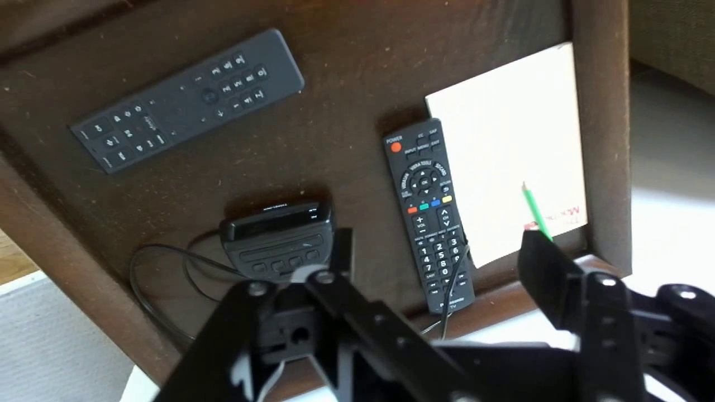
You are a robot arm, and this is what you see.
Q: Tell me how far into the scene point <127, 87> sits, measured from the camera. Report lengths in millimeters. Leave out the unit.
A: 313
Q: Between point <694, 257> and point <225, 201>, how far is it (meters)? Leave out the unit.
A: 0.532
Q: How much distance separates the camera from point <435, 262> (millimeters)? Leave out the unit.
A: 395
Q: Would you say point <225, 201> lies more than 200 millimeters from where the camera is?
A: yes
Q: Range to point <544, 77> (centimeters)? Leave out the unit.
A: 34.2
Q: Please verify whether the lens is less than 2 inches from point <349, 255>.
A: no
